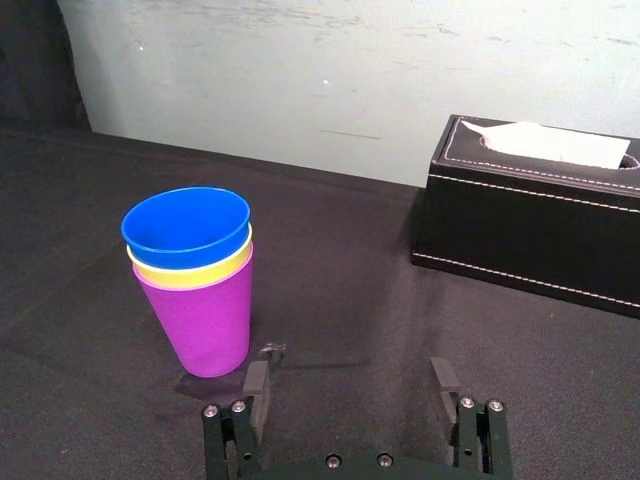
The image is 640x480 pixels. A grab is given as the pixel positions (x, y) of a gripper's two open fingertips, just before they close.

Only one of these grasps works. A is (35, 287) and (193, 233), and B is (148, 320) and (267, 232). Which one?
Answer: B

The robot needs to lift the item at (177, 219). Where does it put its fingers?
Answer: [[111, 278], [271, 245]]

